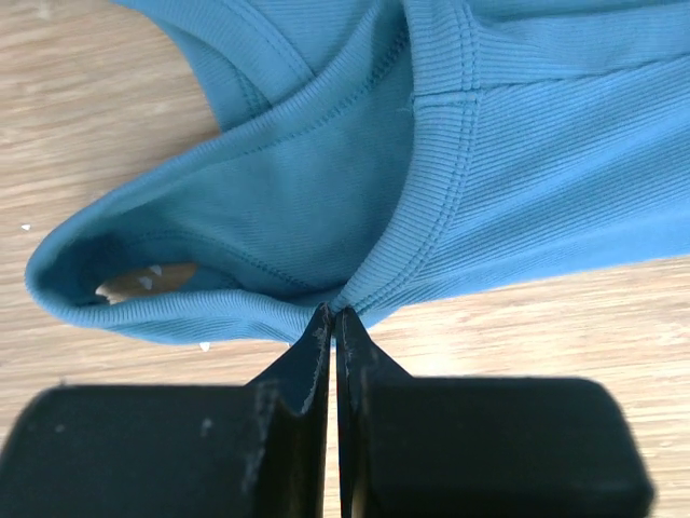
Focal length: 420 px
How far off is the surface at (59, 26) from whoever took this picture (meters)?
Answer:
0.158 m
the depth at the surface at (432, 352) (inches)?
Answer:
8.8 in
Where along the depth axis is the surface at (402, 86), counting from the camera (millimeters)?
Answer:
165 mm
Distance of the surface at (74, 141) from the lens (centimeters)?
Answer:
17.9 cm
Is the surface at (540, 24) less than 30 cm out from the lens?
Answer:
yep
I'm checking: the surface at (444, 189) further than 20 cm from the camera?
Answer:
nope
